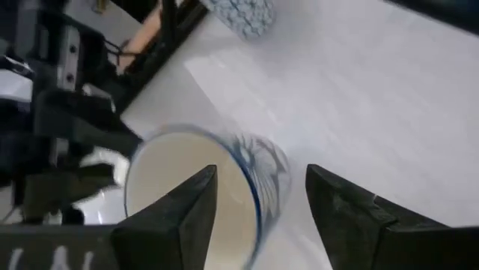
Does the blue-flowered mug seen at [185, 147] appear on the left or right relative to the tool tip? Horizontally, the blue-flowered mug seen at [185, 147] is offset from the gripper to the left.
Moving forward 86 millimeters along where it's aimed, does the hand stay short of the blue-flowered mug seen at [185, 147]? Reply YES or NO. NO
